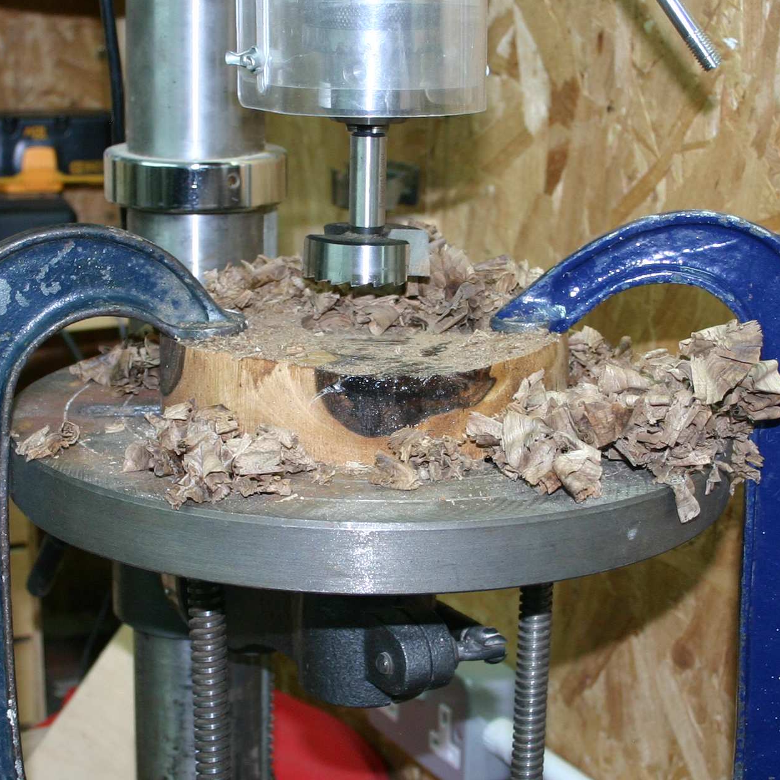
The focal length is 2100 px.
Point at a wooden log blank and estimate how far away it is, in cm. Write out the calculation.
Position in the image: (358, 382)
Opposite edges: (162, 382), (562, 379)
Apparent size = √((562 - 162)² + (382 - 379)²) = 400 px
Real size ≈ 16.7 cm
Distance from the camera = focal length · real size / apparent size = 2100 · 16.7 / 400 = 87.7 cm
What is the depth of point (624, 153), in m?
1.154
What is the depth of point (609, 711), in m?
1.233
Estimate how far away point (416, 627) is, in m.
0.882
